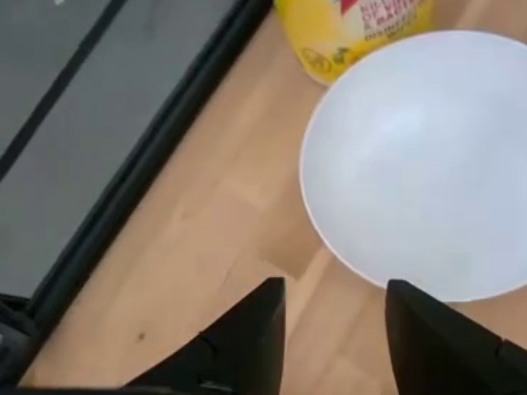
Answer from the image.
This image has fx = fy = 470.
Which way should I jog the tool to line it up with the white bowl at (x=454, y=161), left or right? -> right
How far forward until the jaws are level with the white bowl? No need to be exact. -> about 19 centimeters
